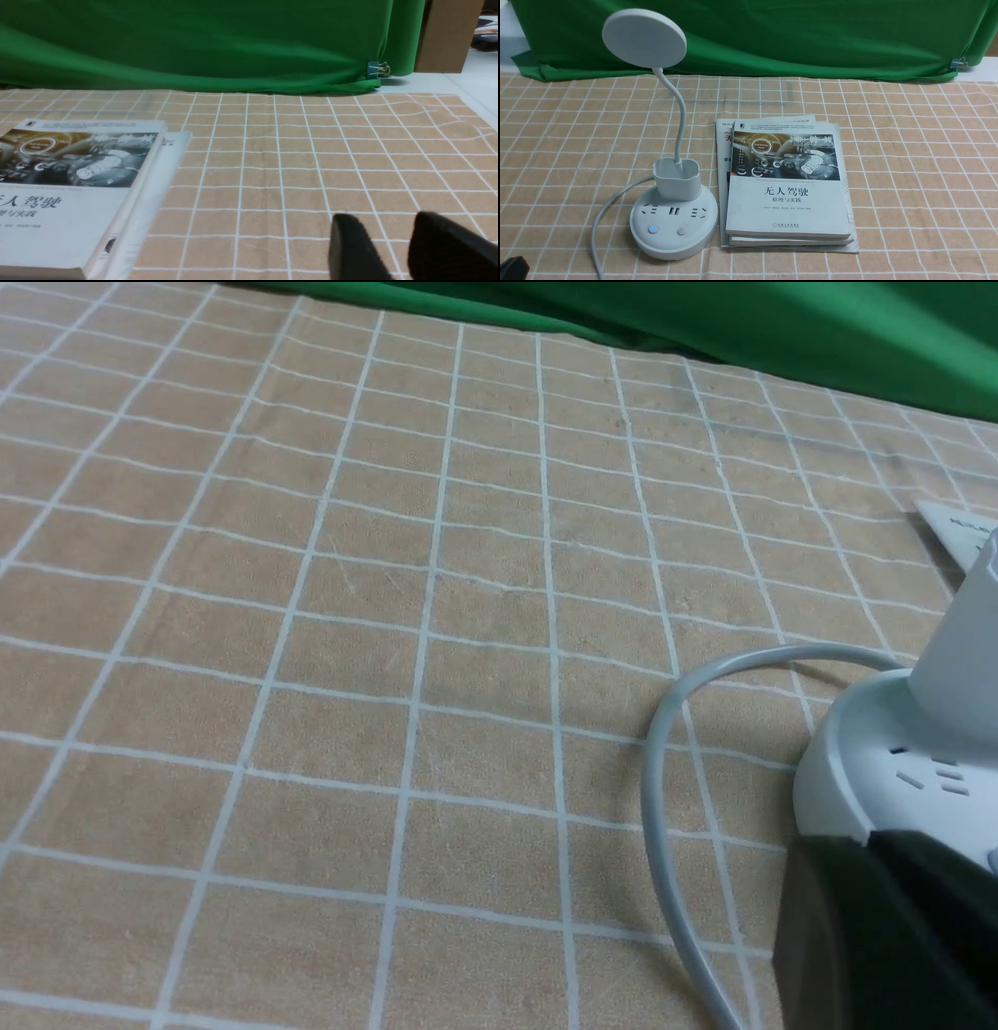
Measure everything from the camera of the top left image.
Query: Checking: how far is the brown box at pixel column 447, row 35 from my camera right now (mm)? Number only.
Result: 654
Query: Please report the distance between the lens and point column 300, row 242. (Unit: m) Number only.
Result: 0.328
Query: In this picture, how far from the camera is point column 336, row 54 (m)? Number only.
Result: 0.624
